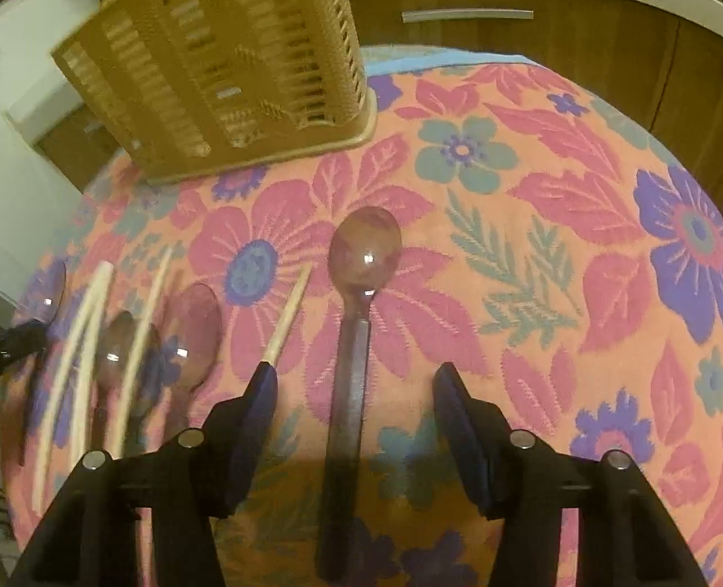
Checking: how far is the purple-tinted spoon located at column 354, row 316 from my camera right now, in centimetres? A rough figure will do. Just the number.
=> 15
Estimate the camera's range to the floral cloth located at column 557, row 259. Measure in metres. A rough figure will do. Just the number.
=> 0.14
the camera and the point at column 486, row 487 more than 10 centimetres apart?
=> Nope
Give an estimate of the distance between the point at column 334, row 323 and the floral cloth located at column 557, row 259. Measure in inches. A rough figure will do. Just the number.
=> 4
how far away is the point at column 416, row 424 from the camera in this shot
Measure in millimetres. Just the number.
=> 123
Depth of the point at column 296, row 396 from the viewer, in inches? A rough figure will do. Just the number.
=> 5
